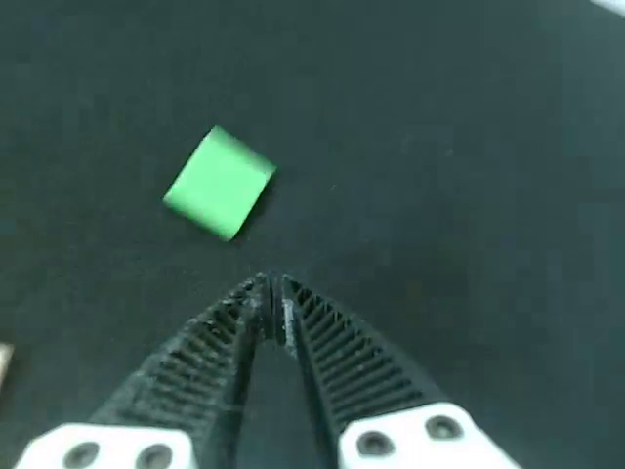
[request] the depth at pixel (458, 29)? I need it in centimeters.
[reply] About 28.2 centimetres.
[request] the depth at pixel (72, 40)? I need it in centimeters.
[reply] About 20.9 centimetres.
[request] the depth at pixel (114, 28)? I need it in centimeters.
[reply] About 21.6 centimetres.
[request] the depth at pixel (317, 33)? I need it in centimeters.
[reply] About 25.0 centimetres.
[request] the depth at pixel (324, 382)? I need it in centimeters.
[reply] About 9.0 centimetres.
